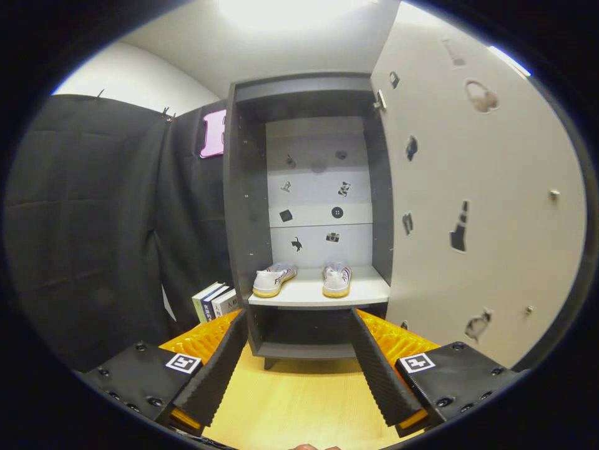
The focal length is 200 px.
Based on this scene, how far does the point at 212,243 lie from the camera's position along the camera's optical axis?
0.806 meters

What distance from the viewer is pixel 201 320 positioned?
549 millimetres

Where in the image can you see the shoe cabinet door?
(478, 206)

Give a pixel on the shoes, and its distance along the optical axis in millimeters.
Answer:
(279,279), 483 millimeters

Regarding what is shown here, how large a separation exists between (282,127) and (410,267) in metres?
0.679

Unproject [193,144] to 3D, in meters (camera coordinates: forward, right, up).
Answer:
(0.797, -0.496, 0.434)

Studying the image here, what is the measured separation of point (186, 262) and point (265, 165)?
0.591 m

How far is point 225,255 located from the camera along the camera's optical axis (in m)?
0.802

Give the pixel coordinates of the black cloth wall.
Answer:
(98, 237)

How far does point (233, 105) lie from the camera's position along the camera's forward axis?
0.414m

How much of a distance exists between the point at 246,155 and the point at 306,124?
1.056 ft

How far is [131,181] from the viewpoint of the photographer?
0.692 m

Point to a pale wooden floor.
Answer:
(297,400)

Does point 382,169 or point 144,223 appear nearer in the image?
point 382,169

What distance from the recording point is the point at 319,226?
0.696 m

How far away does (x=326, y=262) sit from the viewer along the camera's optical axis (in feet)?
2.302

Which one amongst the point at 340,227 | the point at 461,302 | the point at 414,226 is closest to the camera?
the point at 461,302

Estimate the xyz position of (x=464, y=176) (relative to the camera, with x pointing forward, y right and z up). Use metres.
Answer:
(0.162, 0.177, 0.063)

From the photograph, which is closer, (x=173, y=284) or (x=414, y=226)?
(x=414, y=226)

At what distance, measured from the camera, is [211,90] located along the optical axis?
1.227 metres

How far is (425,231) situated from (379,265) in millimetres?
345
